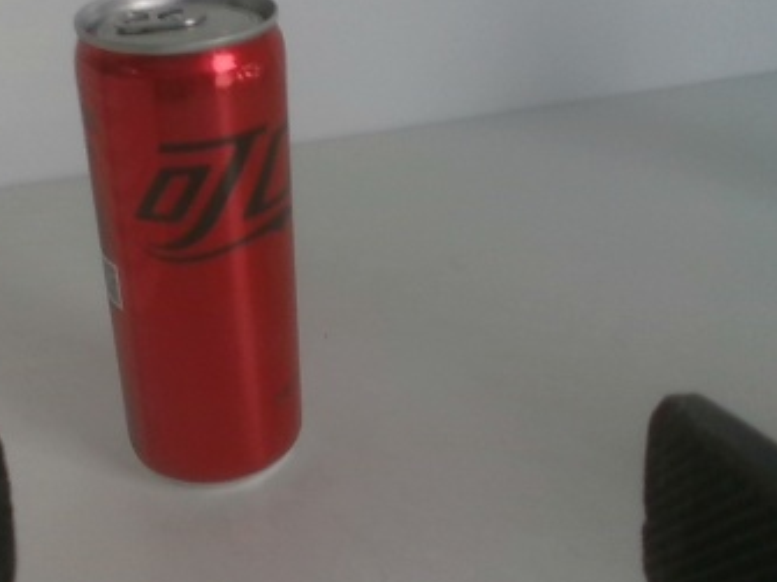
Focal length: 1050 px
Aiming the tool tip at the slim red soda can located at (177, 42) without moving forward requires 33 millimetres to the left and 17 millimetres up.
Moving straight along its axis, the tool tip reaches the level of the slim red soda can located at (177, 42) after 149 millimetres.
